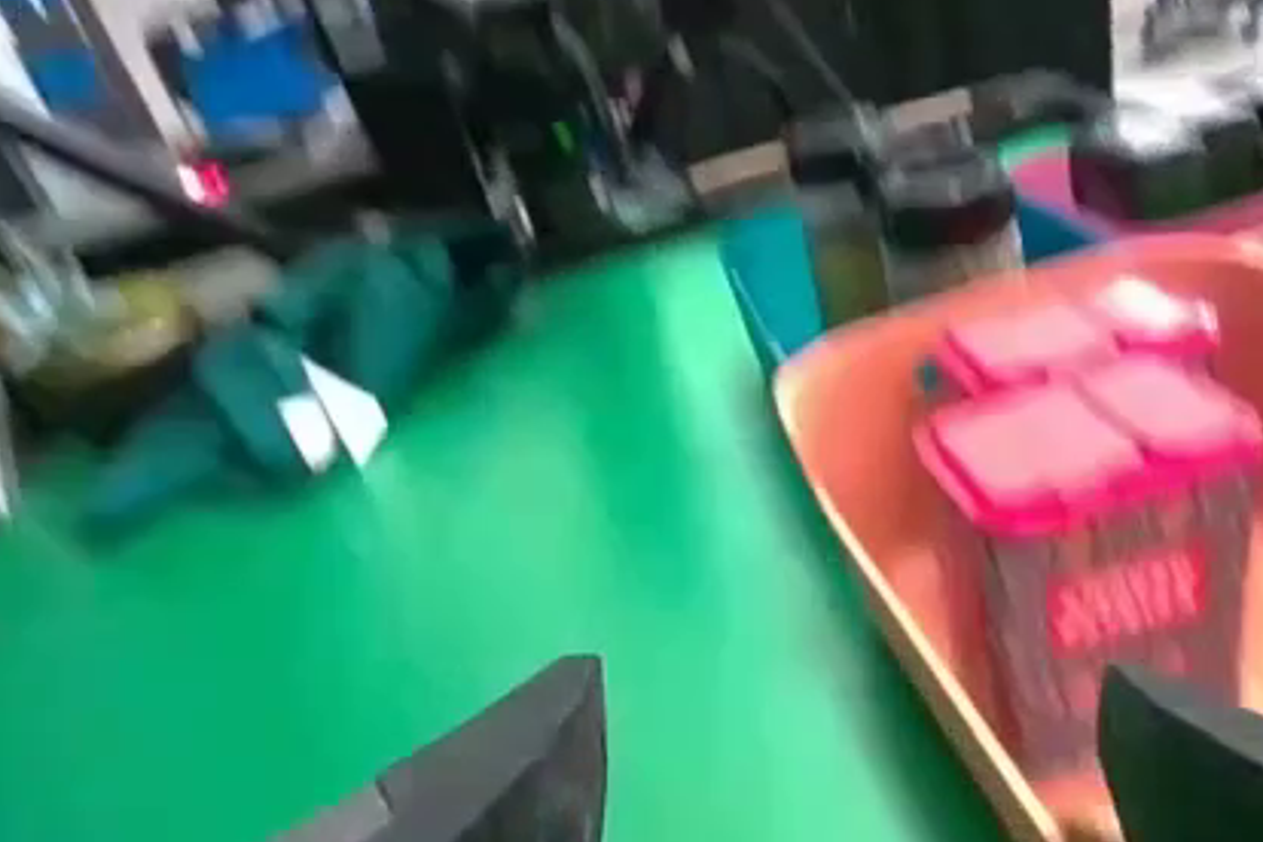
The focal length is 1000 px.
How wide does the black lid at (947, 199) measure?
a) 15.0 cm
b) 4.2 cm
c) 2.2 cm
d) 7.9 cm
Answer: b)
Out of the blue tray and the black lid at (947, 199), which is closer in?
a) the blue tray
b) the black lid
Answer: b)
